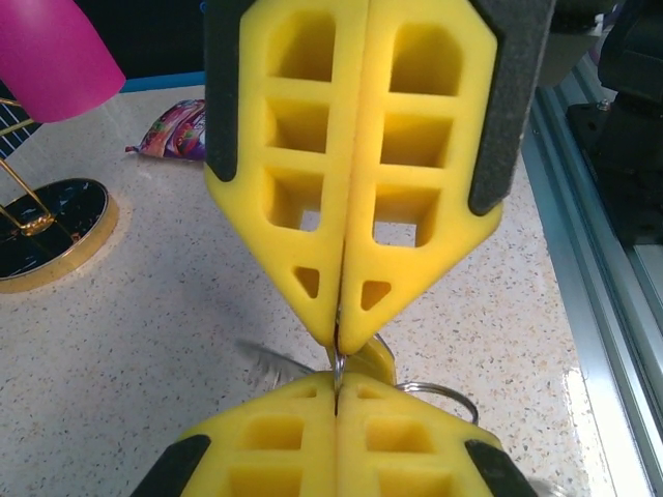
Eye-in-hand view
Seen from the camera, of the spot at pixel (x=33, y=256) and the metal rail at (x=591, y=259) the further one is the spot at pixel (x=33, y=256).
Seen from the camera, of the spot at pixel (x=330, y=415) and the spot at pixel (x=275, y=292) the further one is the spot at pixel (x=275, y=292).
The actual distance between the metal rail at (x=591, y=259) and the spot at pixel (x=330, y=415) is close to 334 mm.
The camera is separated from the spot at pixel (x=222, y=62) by 67 mm.
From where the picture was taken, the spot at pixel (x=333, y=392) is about 79 mm away.
